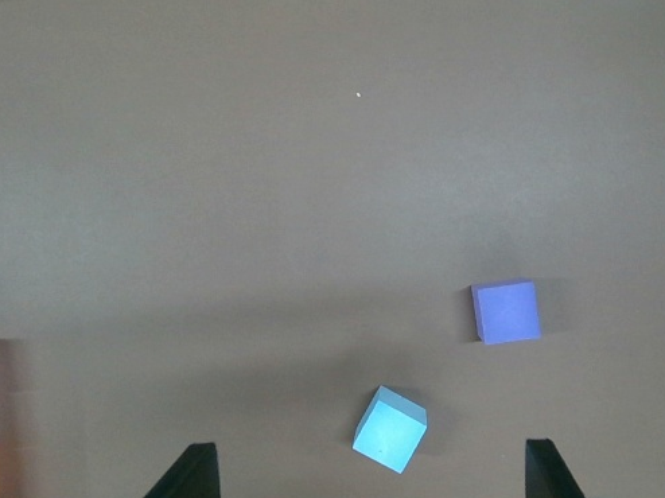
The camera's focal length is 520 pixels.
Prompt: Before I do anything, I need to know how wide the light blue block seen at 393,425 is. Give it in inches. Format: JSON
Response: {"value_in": 2.6}

